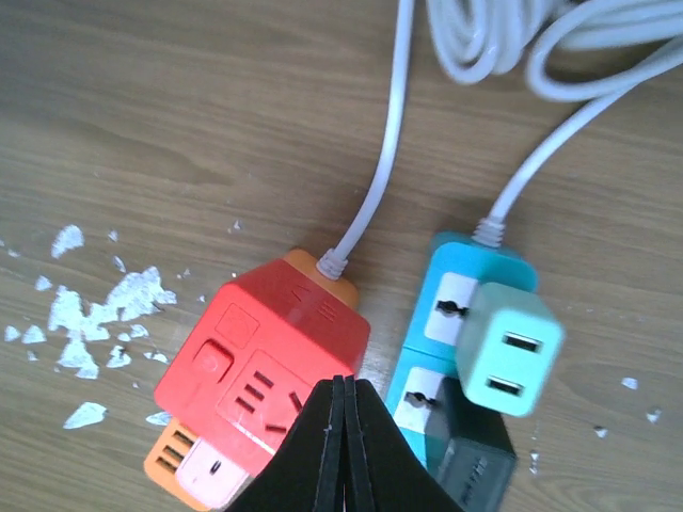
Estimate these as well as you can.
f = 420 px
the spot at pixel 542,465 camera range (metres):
0.235
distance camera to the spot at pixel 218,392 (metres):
0.152
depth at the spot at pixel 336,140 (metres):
0.218
